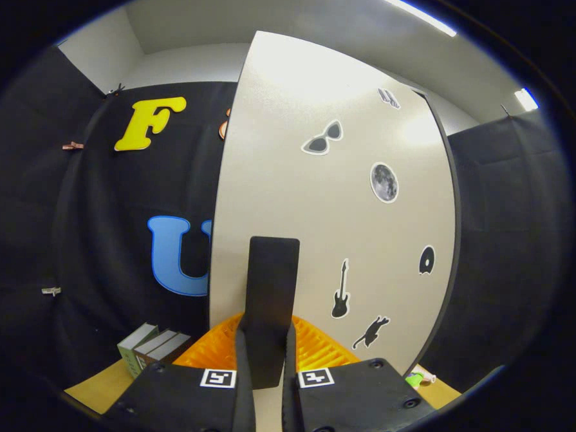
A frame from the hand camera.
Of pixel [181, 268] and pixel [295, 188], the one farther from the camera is pixel [181, 268].
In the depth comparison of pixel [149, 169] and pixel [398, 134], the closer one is pixel [398, 134].
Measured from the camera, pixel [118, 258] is 57.0 cm away.
